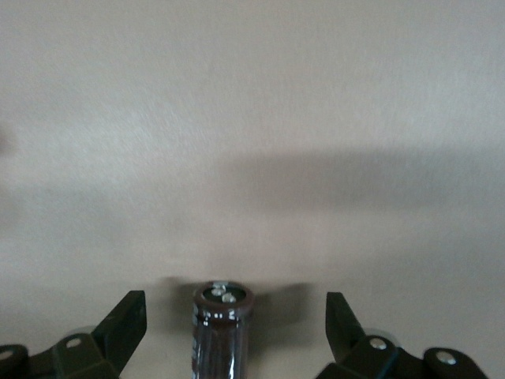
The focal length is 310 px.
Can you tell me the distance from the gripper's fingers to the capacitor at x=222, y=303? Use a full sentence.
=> The capacitor at x=222, y=303 lies roughly 2.4 cm from the fingertips.
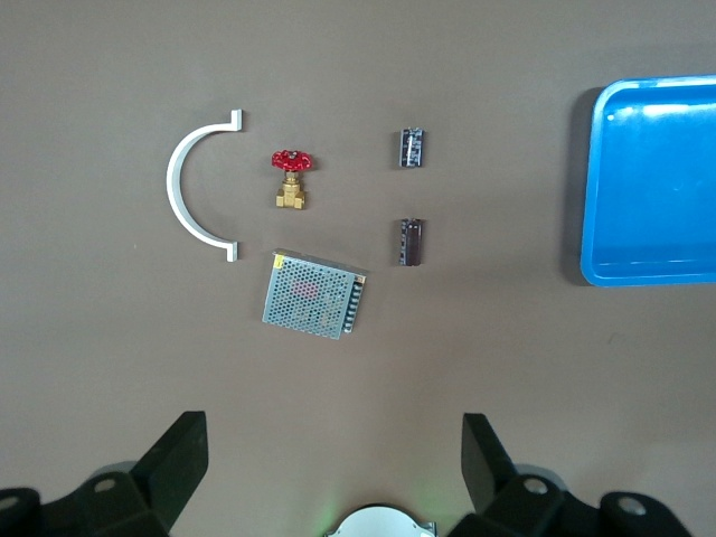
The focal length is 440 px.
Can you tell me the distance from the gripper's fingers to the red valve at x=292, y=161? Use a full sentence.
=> The red valve at x=292, y=161 lies roughly 43.7 cm from the fingertips.
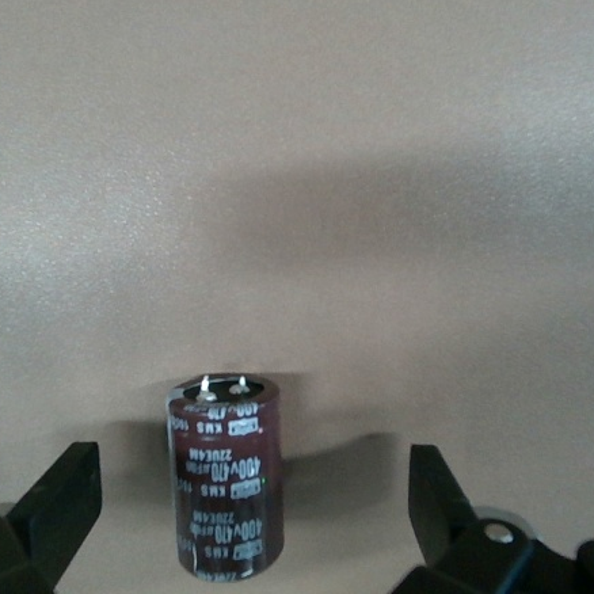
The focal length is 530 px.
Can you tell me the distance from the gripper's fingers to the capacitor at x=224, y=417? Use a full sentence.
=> The capacitor at x=224, y=417 lies roughly 4.7 cm from the fingertips.
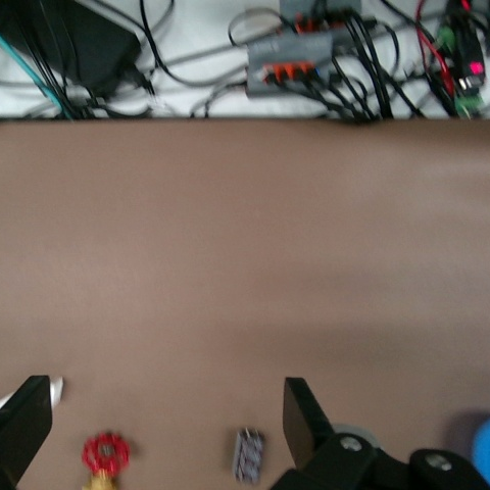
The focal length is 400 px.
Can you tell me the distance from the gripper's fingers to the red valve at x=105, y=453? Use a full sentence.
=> The red valve at x=105, y=453 lies roughly 31.2 cm from the fingertips.
